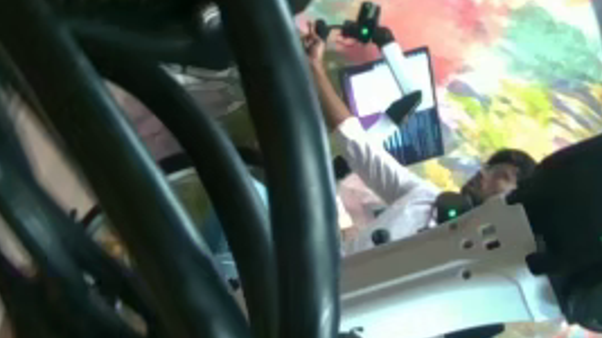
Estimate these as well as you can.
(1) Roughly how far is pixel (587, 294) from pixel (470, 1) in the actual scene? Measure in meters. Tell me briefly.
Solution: Roughly 2.35 m in a straight line.
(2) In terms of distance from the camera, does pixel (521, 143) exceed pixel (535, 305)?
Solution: Yes
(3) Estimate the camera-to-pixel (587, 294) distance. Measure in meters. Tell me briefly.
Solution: Pixel (587, 294) sits about 0.39 m away.
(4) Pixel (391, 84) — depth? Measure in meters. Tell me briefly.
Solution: Looks like 2.50 m.
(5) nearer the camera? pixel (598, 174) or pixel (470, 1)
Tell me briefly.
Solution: Pixel (598, 174) sits closer.
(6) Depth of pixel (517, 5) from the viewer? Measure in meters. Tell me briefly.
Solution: 2.60 m or so.
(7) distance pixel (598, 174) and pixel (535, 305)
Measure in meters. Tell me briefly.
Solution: The distance is about 0.08 m.
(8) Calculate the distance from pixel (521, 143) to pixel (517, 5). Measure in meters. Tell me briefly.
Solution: Looks like 0.65 m.
